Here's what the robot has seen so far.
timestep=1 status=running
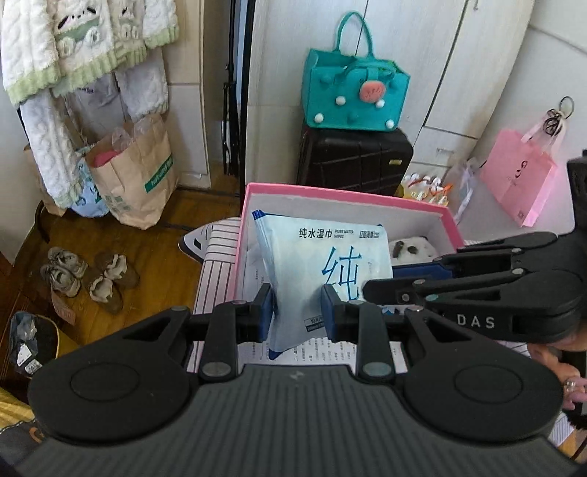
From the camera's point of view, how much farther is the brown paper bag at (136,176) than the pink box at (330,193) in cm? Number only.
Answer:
52.7
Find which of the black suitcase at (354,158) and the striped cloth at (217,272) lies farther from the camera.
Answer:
black suitcase
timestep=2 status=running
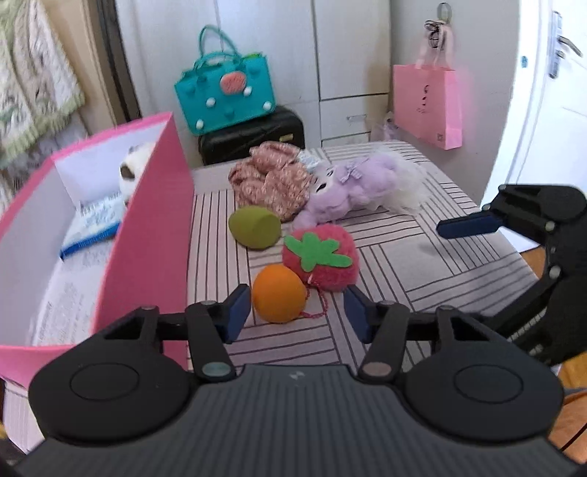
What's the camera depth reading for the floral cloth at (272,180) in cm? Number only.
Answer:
27.8
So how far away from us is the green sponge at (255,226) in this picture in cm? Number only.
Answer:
24.4
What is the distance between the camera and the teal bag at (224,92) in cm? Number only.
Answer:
73.3
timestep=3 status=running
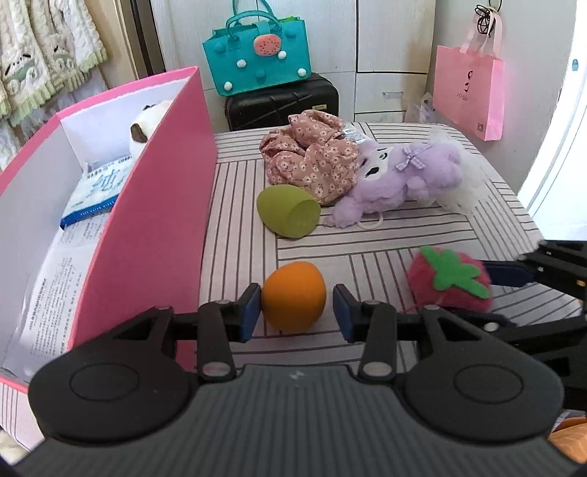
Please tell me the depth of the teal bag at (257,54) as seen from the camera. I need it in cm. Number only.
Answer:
66.8
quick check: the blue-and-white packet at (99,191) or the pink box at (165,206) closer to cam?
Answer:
pink box
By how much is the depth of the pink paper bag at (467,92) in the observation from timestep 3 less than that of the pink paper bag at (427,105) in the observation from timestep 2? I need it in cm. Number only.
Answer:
10.4
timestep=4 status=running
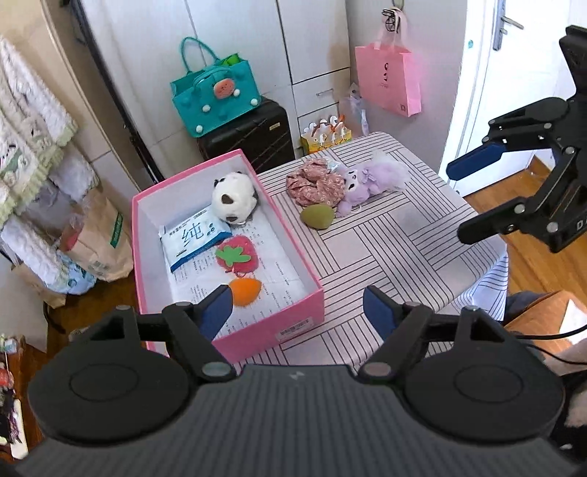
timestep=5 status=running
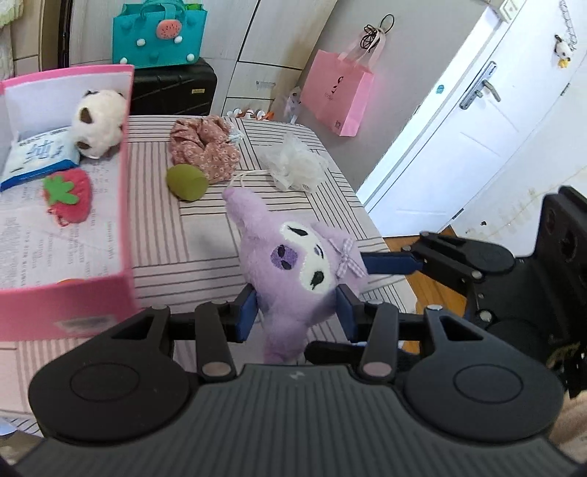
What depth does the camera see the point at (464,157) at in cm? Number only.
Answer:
101.0
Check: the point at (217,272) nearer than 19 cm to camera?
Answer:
no
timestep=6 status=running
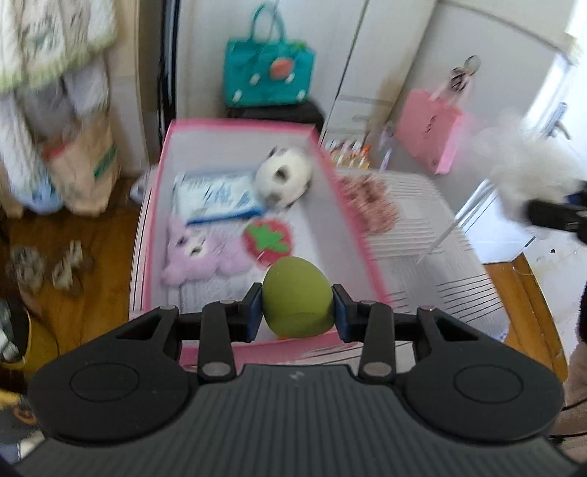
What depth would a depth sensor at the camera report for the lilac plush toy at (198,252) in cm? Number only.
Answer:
28.7
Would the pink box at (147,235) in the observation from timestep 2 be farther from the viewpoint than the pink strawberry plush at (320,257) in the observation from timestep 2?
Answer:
no
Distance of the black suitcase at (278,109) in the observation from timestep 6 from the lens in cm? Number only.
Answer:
89.4
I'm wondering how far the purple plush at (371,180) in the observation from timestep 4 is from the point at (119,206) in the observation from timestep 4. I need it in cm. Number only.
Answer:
129.1
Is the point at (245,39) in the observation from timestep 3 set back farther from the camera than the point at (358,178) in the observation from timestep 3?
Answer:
yes
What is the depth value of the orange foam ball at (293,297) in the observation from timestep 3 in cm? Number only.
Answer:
14.0
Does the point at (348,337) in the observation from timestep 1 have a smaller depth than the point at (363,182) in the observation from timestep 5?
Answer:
yes
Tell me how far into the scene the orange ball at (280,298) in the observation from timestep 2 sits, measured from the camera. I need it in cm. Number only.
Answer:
19.2
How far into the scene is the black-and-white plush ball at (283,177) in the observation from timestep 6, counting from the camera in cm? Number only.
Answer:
35.2
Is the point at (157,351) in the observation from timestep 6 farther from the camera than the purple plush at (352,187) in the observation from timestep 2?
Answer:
no
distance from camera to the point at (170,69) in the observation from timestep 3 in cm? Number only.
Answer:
77.8
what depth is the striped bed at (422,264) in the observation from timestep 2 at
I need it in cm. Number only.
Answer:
23.4
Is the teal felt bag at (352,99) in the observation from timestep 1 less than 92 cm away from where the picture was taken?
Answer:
yes
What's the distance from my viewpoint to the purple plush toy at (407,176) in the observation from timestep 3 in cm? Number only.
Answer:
19.5
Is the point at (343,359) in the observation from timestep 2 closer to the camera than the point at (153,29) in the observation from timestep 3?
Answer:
yes
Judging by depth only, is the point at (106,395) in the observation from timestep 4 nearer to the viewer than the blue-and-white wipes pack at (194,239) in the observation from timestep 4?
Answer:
yes
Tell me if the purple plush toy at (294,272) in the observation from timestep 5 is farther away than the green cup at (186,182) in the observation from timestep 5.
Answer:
no
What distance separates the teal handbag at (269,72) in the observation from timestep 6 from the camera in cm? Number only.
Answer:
78.1
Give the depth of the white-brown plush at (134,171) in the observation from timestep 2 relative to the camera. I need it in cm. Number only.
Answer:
24.6
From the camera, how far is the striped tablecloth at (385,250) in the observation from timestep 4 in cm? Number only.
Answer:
41.1
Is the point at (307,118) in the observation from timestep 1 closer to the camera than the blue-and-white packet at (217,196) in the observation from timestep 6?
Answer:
no
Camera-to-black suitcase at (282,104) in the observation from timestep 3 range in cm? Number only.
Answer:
75.6
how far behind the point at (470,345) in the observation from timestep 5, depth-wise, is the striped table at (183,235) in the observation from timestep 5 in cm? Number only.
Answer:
21.7
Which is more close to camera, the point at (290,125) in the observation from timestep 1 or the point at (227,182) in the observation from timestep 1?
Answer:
point at (290,125) in the observation from timestep 1
